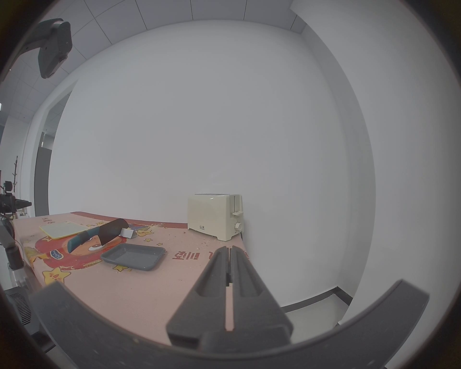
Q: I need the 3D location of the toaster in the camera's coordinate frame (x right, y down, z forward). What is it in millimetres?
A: -59, 107, 437
